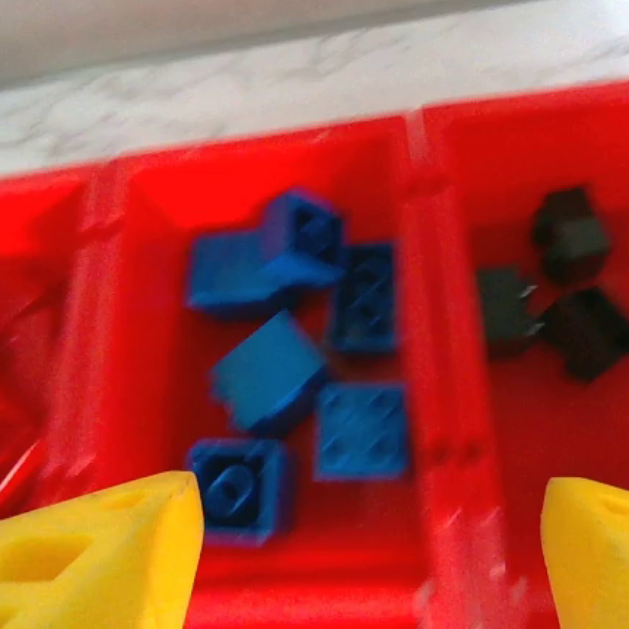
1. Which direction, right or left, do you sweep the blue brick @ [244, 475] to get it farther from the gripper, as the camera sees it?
Left.
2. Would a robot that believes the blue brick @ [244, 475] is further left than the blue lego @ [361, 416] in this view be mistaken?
No.
